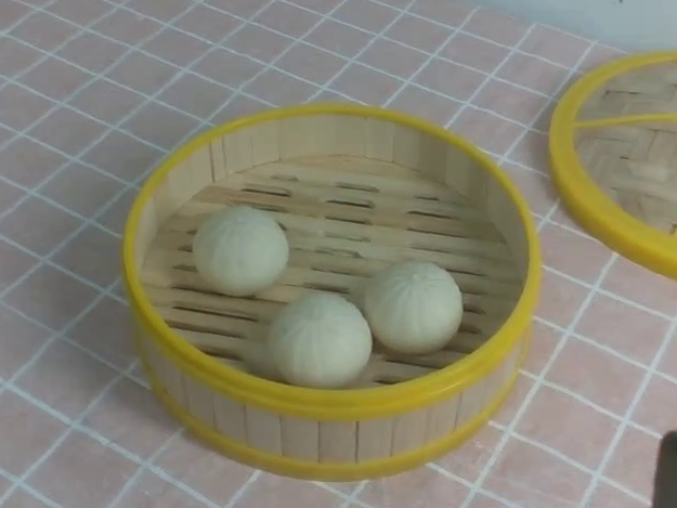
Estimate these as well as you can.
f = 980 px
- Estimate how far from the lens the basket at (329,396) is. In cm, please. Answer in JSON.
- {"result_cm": 44.4}
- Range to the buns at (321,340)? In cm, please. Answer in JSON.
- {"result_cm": 46.0}
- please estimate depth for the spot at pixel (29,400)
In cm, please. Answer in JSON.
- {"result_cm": 53.4}
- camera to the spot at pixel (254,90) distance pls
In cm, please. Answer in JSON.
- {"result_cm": 73.0}
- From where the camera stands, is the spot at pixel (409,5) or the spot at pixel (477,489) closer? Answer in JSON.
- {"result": "spot at pixel (477,489)"}
